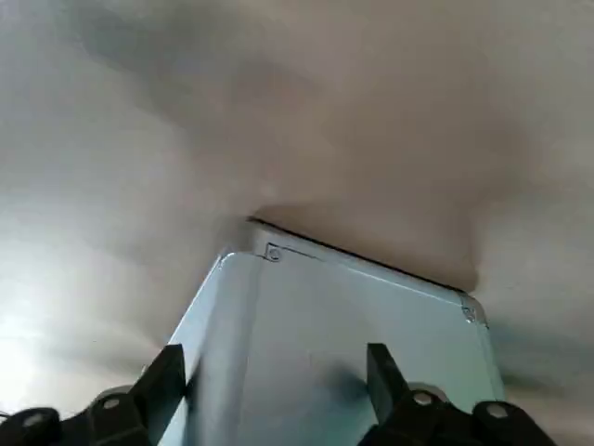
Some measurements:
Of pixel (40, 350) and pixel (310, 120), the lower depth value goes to pixel (310, 120).
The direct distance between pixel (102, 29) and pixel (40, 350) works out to 38.3cm.
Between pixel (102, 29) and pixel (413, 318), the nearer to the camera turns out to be pixel (102, 29).
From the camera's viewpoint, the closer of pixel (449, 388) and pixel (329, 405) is pixel (329, 405).
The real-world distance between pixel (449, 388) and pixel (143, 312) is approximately 22.1cm.
